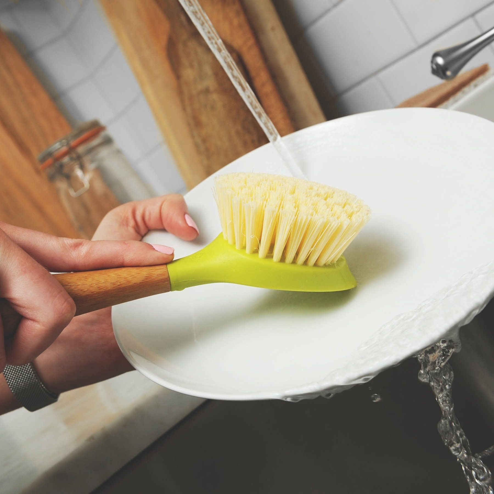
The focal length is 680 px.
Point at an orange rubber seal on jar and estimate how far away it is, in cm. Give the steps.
Position in the image: (72, 145)
Opposite edges: (40, 167), (103, 125)
Span in pixels = sqrt((103 - 40)^2 + (167 - 125)^2) = 76 px
Real span ≈ 8.3 cm
Depth = focal length * real span / span in pixels = 680 * 8.3 / 76 = 74.3 cm
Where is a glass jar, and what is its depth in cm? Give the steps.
Position in the image: (91, 175)
Opposite edges: (67, 134), (110, 209)
Span in pixels = sqrt((110 - 67)^2 + (209 - 134)^2) = 86 px
Real span ≈ 10.1 cm
Depth = focal length * real span / span in pixels = 680 * 10.1 / 86 = 79.9 cm
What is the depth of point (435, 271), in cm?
42.2
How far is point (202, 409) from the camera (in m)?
0.53
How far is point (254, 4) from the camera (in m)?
0.69
